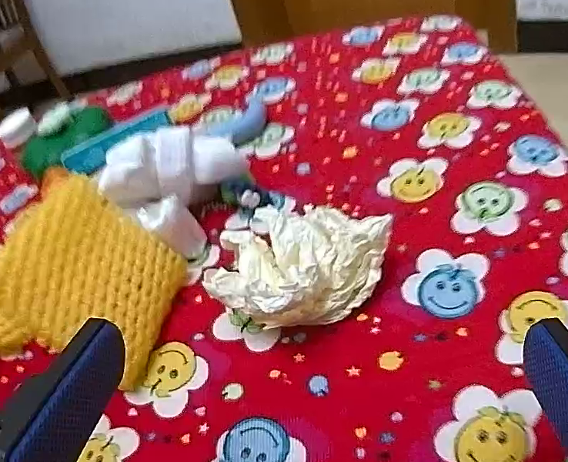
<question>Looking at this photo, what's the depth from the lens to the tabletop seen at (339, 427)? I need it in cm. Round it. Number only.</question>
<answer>17</answer>
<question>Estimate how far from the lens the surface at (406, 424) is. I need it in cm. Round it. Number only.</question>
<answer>16</answer>
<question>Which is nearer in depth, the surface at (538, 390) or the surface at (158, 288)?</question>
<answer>surface at (538, 390)</answer>
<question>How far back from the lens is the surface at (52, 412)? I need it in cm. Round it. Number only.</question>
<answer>8</answer>
